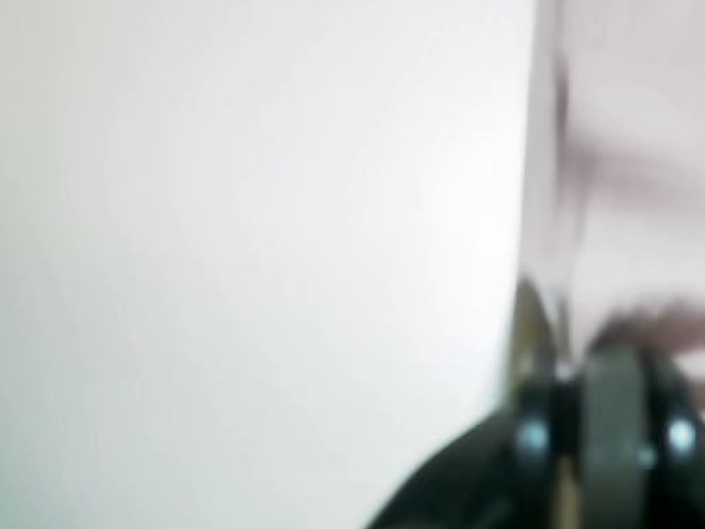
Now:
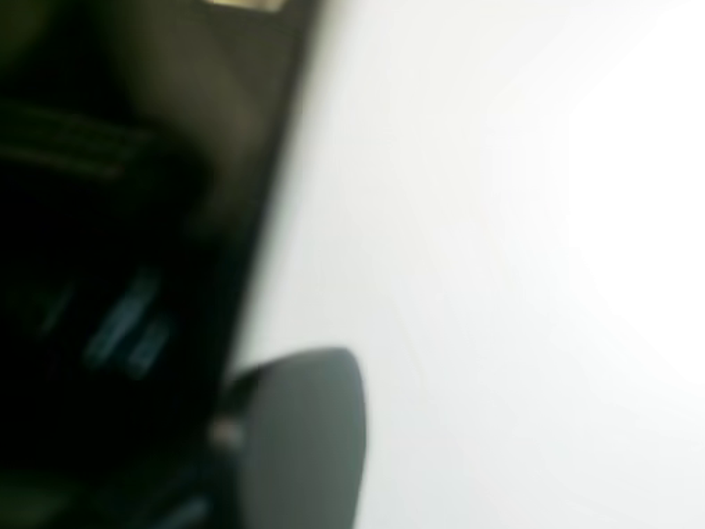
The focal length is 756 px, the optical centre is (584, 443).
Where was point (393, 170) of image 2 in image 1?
[36, 380]
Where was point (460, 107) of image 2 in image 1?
[106, 306]
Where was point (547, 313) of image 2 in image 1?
[224, 511]
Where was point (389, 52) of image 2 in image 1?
[22, 256]
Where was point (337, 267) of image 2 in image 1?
out of view
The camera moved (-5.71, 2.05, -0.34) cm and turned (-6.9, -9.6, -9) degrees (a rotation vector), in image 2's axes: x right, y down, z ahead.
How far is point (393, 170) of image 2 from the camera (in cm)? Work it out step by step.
In image 1: (36, 380)
Lens distortion: small
With the camera's turn undone = (36, 380) rotated by (6.9, 9.6, 9) degrees = (221, 228)
Shift in x = 221 - 393 = -172 px
Pixels from centre = 221 - 584 = -363 px
Depth = (focal length * move right - pixels from centre * move ahead) / shift = (756 * (-5.71) - (-363) * (-0.34)) / (-172) = (-4316.76 - 123.42) / (-172) = -4440.18 / (-172) = 25.8 cm
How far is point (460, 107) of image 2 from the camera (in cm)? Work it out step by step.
In image 1: (106, 306)
Lens distortion: small
With the camera's turn undone = (106, 306) rotated by (6.9, 9.6, 9) degrees = (287, 164)
Shift in x = 287 - 460 = -173 px
Pixels from centre = 287 - 584 = -297 px
Depth = (focal length * move right - pixels from centre * move ahead) / shift = (756 * (-5.71) - (-297) * (-0.34)) / (-173) = (-4316.76 - 100.98) / (-173) = -4417.74 / (-173) = 25.5 cm
